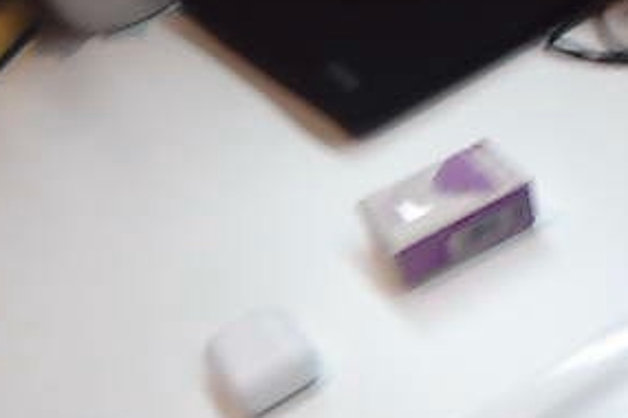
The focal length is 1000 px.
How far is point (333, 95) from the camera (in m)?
0.604
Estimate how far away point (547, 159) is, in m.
0.526
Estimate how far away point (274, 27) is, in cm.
69.5
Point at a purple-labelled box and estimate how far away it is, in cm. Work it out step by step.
Location: (457, 207)
Edge pixels: (377, 246), (524, 176)
Apparent size = √((524 - 377)² + (246 - 176)²) = 163 px
Actual size ≈ 7.7 cm
Depth = focal length × actual size / apparent size = 1000 × 7.7 / 163 = 47.2 cm
